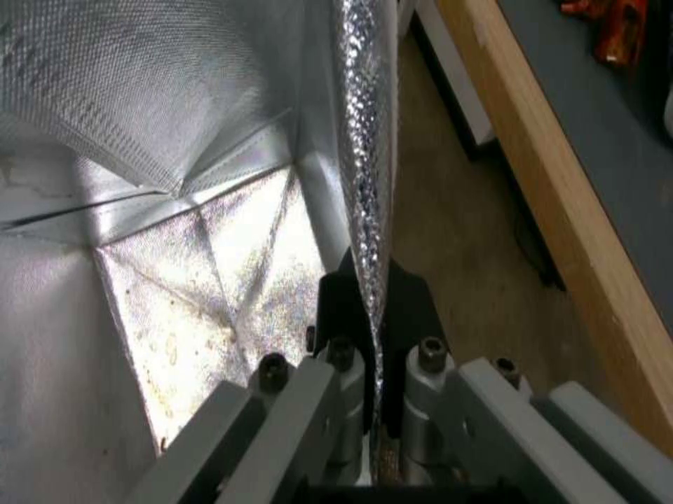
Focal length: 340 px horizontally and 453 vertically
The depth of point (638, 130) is 209 mm.
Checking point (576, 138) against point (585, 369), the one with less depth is point (576, 138).
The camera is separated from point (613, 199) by 187 mm.
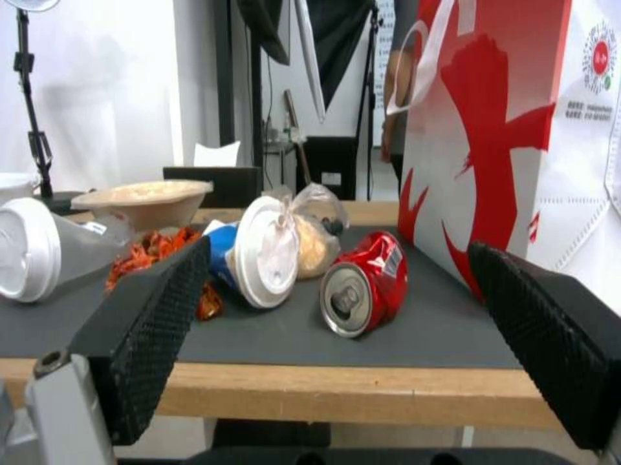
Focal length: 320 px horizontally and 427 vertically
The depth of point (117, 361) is 67 mm.
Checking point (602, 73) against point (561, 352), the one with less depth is point (561, 352).
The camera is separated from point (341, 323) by 284 mm.
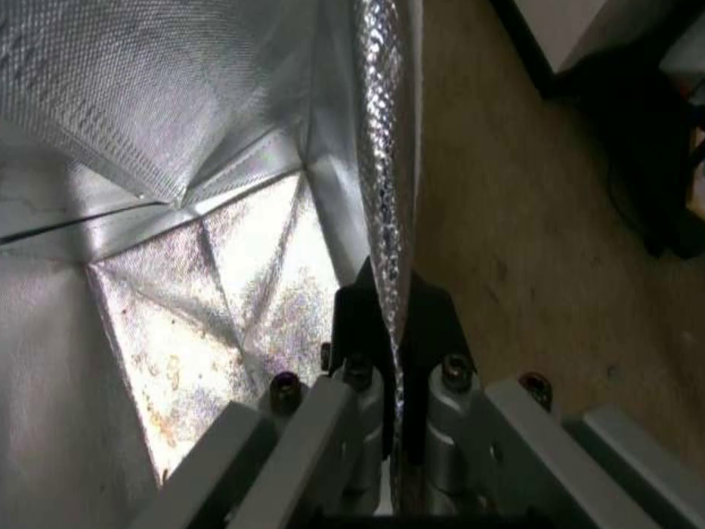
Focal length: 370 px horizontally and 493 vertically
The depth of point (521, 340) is 699 mm.
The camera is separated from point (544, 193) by 824 mm.
